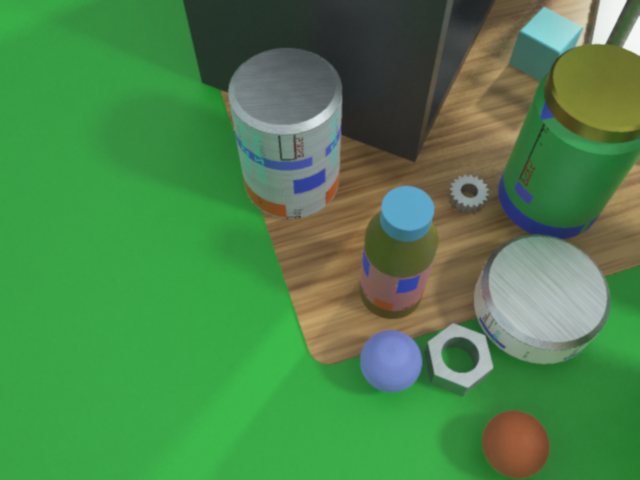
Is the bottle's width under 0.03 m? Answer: no
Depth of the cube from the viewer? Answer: ~0.544 m
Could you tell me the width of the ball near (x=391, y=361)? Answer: ~0.038 m
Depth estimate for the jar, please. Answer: ~0.402 m
